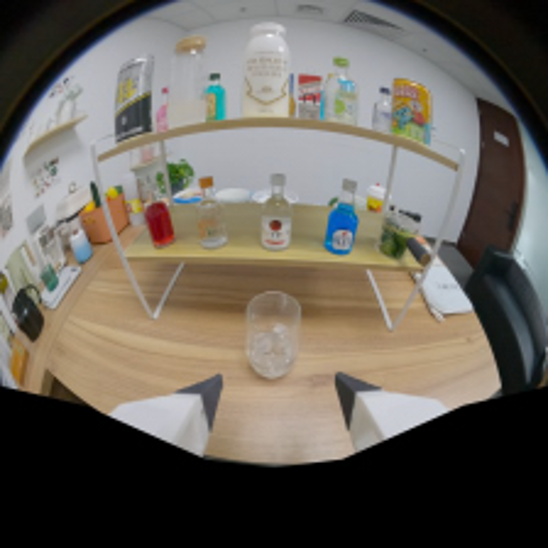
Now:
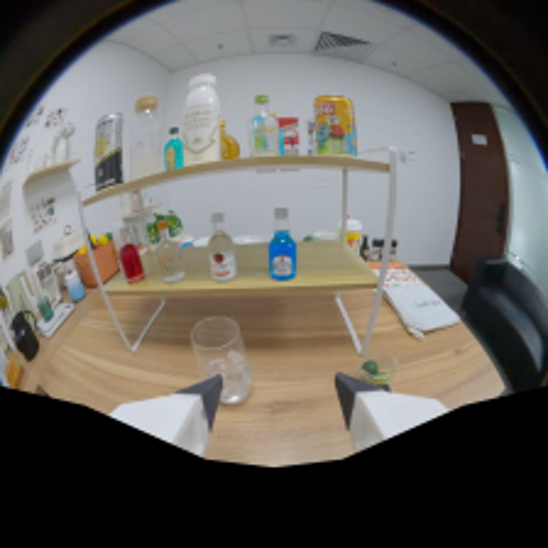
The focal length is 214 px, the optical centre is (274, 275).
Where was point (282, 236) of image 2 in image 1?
[347, 209]
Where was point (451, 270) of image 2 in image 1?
[458, 249]
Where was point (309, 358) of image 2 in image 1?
[344, 329]
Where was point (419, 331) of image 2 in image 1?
[439, 313]
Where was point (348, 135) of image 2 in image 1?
[427, 125]
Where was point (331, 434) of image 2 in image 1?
hidden
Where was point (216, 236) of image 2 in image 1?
[274, 200]
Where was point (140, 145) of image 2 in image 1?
[183, 88]
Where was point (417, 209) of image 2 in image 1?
[433, 182]
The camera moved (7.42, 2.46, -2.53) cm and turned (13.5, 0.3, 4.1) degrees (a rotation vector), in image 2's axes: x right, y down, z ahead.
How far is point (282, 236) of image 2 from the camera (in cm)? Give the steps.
In image 1: (347, 209)
Lens distortion: too large to triangulate
Estimated depth ≈ 28.6 cm
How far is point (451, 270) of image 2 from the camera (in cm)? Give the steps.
In image 1: (458, 249)
Lens distortion: too large to triangulate
Estimated depth ≈ 216.7 cm
